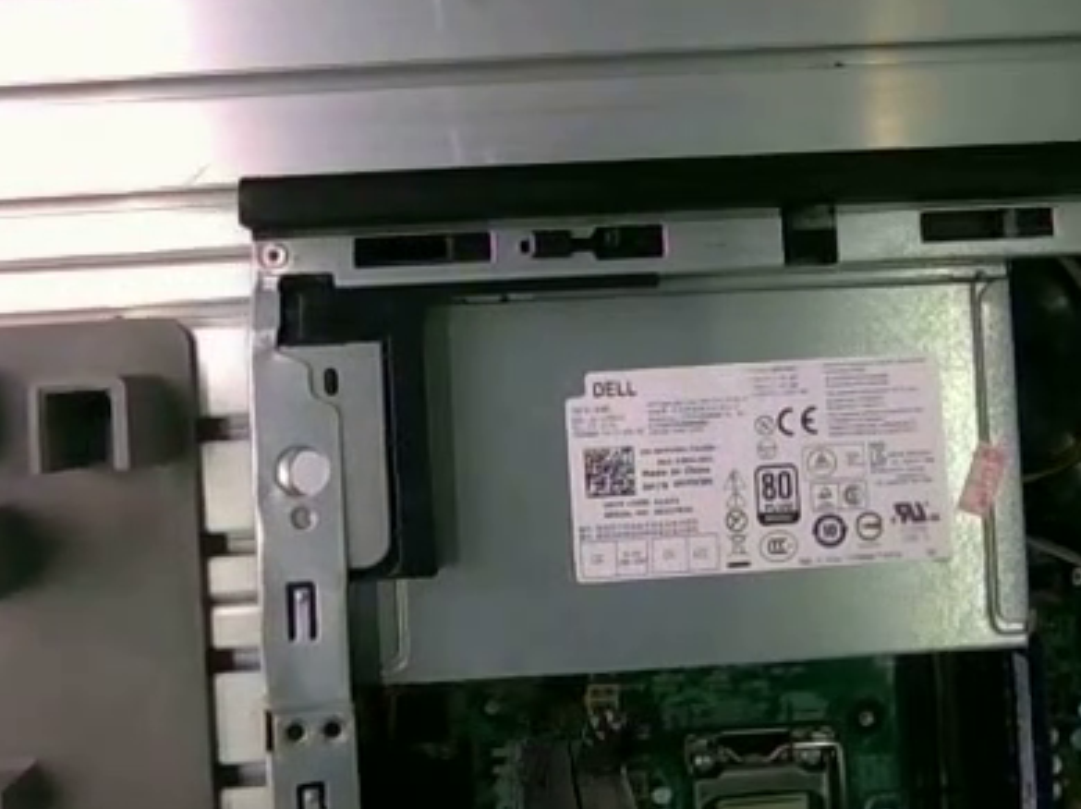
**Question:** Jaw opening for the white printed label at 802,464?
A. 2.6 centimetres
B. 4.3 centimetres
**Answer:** B

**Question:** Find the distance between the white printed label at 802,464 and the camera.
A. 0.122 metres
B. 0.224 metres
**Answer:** B

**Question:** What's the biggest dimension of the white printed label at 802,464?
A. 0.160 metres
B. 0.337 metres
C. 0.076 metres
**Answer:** C

